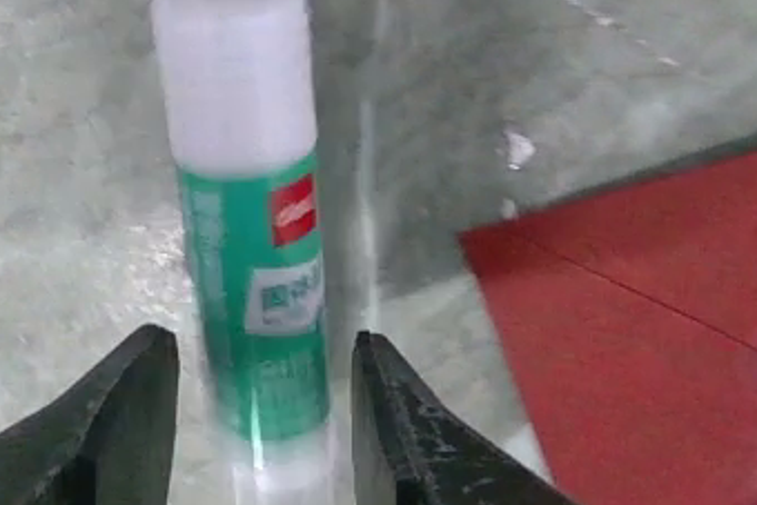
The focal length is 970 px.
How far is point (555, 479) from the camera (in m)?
0.18
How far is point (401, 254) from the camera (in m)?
0.16
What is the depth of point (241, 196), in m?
0.12
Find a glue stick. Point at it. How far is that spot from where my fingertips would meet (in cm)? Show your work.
Where the fingertips would meet: at (265, 346), depth ~ 14.9 cm
Glue stick: at (250, 216), depth ~ 12.5 cm
Forward = object depth - fingertip depth = 12.5 - 14.9 = -2.4 cm
Right of the fingertips ~ -0.1 cm
Down from the fingertips ~ -2.0 cm
Straight-line distance = sqrt(forward**2 + right**2 + down**2) = sqrt((-2.4)**2 + (-0.1)**2 + (-2.0)**2) = 3.1 cm
